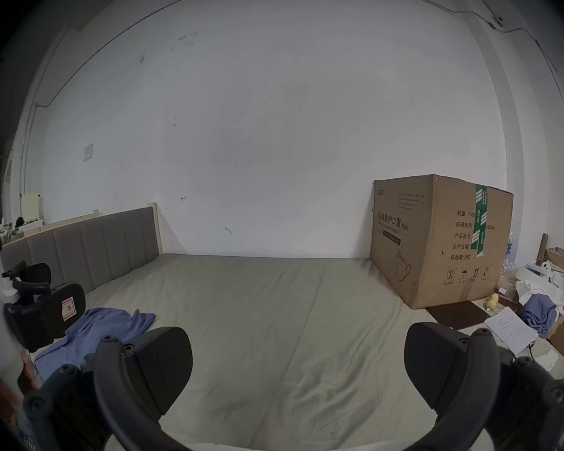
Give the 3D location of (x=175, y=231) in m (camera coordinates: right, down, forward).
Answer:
(-0.781, 0.033, 1.293)

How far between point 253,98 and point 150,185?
0.983m

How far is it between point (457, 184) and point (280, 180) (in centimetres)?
92.6

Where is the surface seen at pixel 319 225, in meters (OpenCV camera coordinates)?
(0.231, -0.002, 1.175)

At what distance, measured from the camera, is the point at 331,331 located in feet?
1.677

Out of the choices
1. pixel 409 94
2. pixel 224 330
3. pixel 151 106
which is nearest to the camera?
pixel 224 330

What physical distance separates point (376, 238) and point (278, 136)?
85.5cm

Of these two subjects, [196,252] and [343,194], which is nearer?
[343,194]

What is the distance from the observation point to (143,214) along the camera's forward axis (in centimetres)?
112.3

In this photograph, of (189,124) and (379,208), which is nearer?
(379,208)

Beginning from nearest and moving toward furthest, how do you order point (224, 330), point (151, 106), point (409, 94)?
point (224, 330)
point (409, 94)
point (151, 106)

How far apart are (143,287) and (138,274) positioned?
20.9cm

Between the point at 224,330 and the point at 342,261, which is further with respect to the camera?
the point at 342,261

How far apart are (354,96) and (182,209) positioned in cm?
136.9

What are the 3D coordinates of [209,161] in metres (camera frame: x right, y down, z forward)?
(-0.479, -0.423, 1.182)

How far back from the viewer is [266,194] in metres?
1.180

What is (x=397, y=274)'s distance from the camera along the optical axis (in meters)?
0.737

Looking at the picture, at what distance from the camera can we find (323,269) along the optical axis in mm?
989

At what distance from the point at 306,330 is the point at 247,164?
0.989 m

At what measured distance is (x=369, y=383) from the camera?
1.002 ft

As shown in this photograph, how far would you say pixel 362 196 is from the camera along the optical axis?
111.5 centimetres

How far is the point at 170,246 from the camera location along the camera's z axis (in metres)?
1.319

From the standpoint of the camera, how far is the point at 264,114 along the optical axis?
1.092 metres
